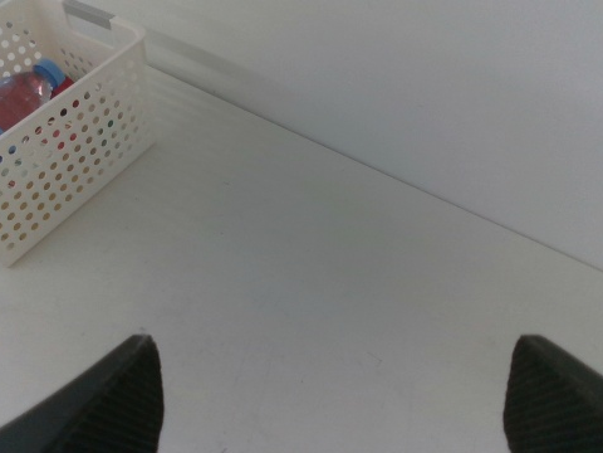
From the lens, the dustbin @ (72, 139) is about 569mm away.
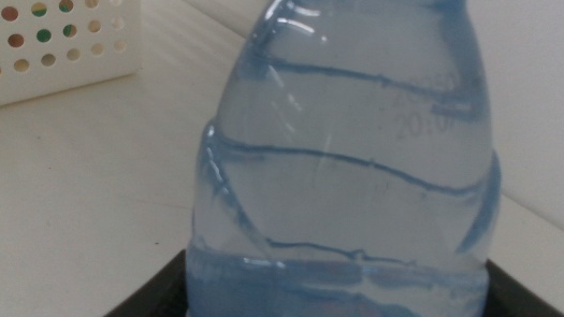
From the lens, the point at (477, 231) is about 240mm away.
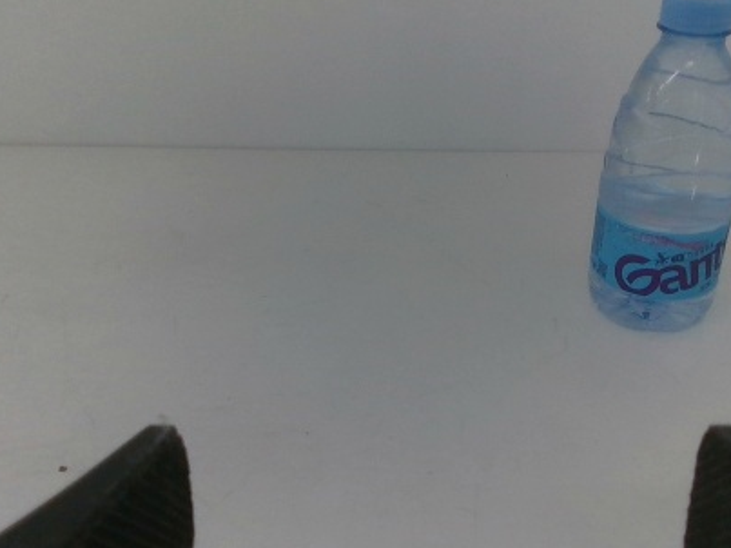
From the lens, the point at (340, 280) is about 476mm away.
